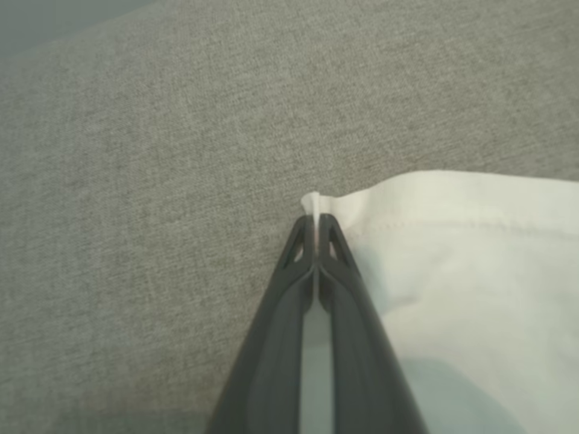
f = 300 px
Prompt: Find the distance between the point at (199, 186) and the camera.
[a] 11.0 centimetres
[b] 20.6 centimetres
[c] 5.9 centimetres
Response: [a]

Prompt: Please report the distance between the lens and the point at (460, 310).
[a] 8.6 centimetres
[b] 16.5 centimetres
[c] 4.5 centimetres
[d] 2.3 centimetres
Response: [a]

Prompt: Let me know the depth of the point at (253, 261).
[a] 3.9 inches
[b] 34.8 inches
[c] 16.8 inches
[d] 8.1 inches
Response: [a]

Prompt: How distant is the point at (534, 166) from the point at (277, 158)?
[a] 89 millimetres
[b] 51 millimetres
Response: [a]

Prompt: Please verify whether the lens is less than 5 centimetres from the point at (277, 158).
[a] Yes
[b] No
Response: [b]

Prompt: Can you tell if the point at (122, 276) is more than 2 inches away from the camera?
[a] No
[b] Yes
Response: [b]

